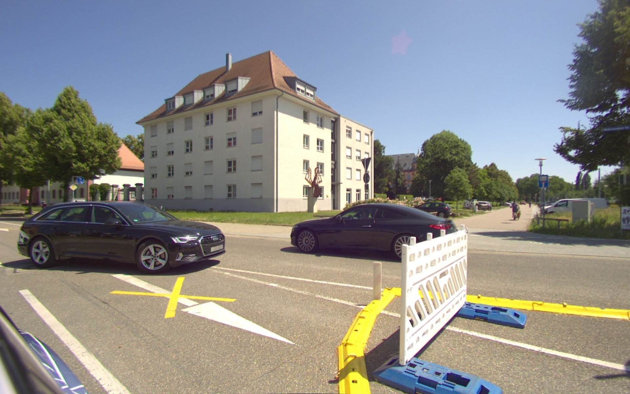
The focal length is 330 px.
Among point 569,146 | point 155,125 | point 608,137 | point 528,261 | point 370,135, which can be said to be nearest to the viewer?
point 528,261

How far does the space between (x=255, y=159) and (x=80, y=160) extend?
1494 cm

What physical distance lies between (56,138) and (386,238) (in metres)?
30.6

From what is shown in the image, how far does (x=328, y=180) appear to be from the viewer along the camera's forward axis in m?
39.3

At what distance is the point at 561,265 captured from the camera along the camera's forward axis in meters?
7.31

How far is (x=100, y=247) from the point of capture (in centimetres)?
669

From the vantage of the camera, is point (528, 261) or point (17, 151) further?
point (17, 151)

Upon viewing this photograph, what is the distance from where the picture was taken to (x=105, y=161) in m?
28.8

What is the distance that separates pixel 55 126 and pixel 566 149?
1382 inches

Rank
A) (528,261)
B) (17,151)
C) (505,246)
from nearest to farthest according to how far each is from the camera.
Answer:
(505,246), (528,261), (17,151)

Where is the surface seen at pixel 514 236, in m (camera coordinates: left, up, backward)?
(-4.27, -0.84, -6.86)

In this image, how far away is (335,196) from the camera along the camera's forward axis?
42.5 m

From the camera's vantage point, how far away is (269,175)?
104 feet

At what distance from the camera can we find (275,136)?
1240 inches

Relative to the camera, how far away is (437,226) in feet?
24.6

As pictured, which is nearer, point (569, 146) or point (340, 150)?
point (569, 146)

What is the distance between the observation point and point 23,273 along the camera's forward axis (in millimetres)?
6774

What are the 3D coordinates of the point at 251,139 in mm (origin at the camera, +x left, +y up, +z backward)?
(5964, 5606, -33231)

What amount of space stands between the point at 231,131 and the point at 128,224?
2960 cm

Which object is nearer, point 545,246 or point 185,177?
point 545,246

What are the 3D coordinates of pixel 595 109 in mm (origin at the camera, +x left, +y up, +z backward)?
(-12784, 3766, -14689)

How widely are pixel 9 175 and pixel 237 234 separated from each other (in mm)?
41972

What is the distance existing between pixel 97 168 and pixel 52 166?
123 inches
